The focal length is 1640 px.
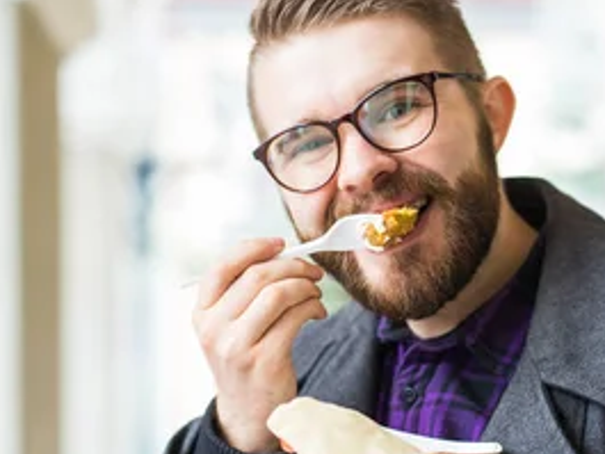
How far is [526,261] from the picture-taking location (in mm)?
1711

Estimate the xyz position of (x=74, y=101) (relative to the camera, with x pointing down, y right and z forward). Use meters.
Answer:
(-0.56, -1.02, 7.40)

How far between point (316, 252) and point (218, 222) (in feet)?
31.6

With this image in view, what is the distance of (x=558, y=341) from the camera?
5.12 feet

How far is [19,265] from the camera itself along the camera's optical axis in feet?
11.4

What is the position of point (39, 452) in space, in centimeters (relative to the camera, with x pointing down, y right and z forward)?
(52, -61, 378)

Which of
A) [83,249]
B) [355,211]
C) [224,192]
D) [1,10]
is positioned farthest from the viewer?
[224,192]

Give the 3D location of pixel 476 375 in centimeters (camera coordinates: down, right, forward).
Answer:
(15, 18, 165)

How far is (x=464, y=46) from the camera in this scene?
5.41 feet

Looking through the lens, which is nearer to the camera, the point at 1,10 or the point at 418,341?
the point at 418,341

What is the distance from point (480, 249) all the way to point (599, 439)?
0.22 meters

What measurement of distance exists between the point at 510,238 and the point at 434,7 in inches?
10.5

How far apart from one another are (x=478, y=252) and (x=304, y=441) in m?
0.36

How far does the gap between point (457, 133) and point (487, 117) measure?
104 millimetres

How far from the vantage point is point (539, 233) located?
1.71m

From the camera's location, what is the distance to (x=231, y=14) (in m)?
13.6

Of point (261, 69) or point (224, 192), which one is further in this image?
point (224, 192)

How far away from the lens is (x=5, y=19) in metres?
3.48

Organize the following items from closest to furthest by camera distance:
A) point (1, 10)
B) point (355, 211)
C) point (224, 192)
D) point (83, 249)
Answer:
point (355, 211)
point (1, 10)
point (83, 249)
point (224, 192)

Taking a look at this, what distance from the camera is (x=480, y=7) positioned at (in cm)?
1372

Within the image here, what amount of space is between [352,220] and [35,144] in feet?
7.68

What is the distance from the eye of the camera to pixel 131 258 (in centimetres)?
1046

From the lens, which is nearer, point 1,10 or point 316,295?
point 316,295
